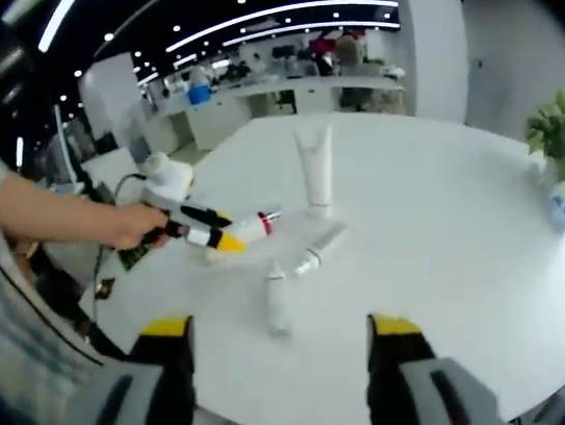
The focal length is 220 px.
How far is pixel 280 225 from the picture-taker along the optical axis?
1.359 ft

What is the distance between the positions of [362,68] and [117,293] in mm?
3747

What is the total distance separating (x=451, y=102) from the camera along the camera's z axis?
66.62 inches

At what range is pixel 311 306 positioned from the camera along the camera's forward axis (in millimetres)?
275

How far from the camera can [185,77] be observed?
4301 millimetres

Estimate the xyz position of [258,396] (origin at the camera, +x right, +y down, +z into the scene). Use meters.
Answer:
(-0.028, 0.215, 0.186)

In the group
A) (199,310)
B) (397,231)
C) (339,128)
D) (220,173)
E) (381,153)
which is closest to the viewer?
(199,310)

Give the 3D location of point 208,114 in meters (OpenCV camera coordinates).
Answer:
(-0.961, -1.296, 2.531)

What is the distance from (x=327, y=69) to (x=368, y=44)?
2.376 metres

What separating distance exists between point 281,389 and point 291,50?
5.745m

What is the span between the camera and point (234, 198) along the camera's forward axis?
0.519 meters

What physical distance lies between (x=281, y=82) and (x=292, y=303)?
3.149 metres

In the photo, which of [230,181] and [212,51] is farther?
[212,51]

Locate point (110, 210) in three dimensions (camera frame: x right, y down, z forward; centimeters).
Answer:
(-23.9, -0.5, 23.4)

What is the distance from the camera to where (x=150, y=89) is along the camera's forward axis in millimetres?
4060

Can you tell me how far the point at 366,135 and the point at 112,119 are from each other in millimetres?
4338

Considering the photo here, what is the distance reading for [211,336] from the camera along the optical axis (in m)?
0.257

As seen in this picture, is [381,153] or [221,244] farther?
[381,153]

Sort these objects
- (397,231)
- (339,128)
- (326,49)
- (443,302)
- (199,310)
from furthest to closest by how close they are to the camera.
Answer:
(326,49) > (339,128) > (397,231) > (199,310) > (443,302)

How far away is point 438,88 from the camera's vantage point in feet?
5.437

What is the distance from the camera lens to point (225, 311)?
288 millimetres

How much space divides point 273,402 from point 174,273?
0.285m

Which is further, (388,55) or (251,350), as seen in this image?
(388,55)
